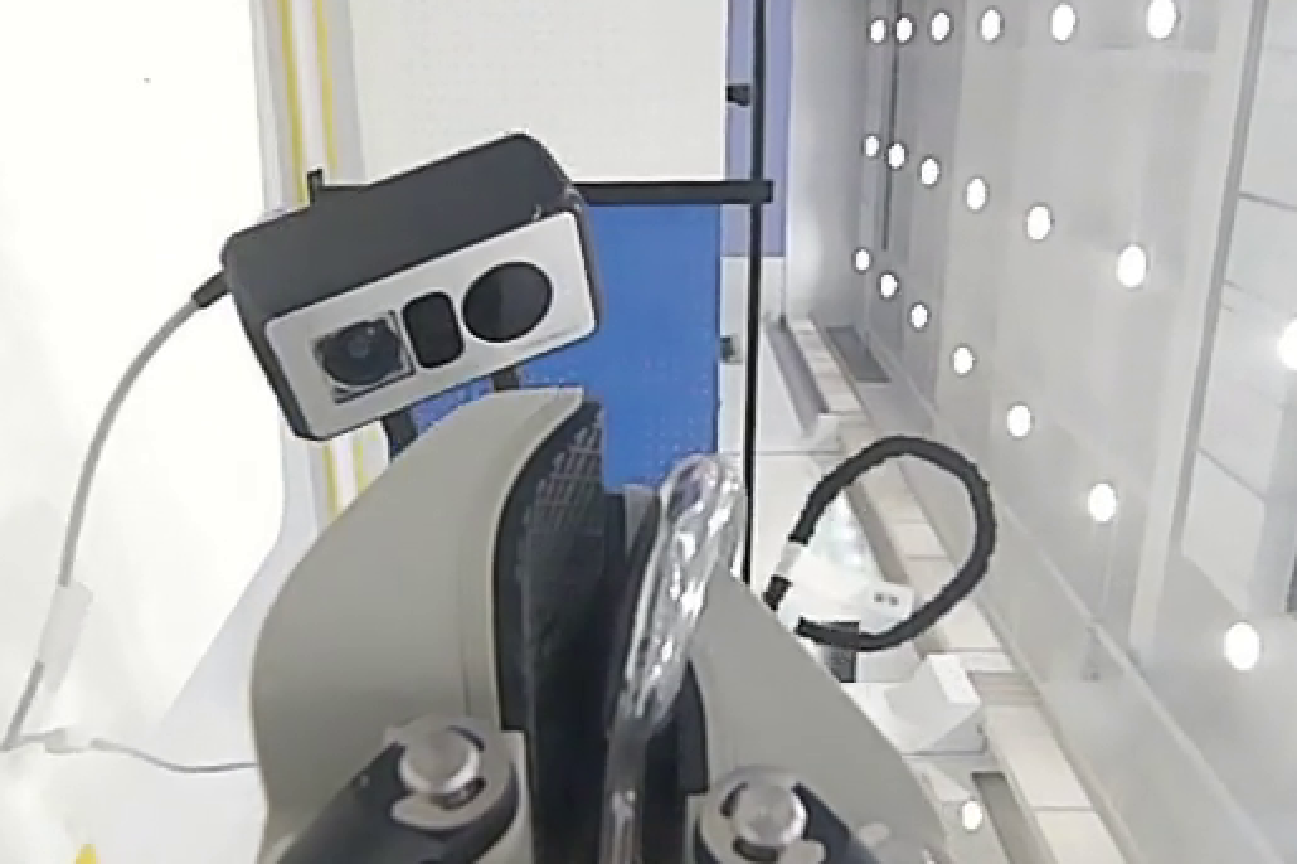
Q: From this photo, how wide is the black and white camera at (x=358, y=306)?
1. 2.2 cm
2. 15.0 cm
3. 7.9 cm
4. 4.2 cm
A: 4. 4.2 cm
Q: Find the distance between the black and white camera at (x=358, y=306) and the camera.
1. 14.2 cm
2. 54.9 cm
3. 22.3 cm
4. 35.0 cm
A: 3. 22.3 cm
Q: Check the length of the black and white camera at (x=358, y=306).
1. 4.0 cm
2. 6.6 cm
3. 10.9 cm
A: 2. 6.6 cm
